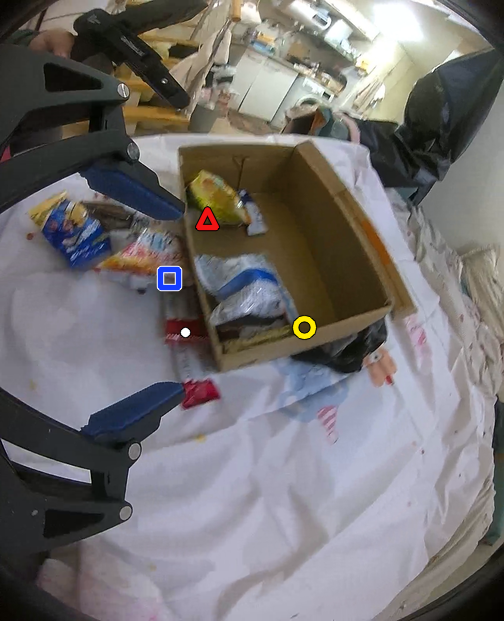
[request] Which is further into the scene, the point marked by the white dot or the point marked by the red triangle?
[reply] The point marked by the red triangle, by depth.
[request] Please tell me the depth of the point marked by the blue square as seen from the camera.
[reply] Maybe 22.1cm.
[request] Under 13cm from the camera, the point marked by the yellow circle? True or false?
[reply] False.
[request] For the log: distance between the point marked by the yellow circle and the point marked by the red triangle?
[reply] Close to 19.8cm.
